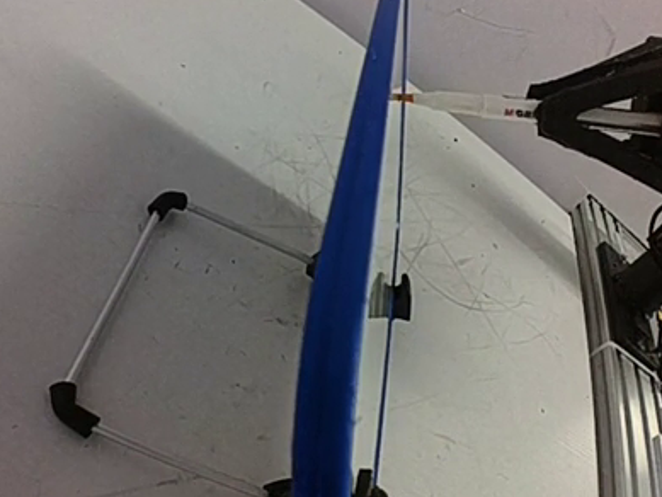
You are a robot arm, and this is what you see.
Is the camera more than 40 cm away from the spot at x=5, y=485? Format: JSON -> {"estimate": false}
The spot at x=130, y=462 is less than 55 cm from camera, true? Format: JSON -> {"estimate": true}
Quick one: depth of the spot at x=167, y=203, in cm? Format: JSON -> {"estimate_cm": 33.3}
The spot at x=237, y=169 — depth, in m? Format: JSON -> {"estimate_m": 0.397}
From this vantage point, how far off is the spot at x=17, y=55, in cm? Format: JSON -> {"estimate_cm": 34.0}
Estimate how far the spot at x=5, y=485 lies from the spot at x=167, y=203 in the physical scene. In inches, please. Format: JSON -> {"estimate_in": 7.5}
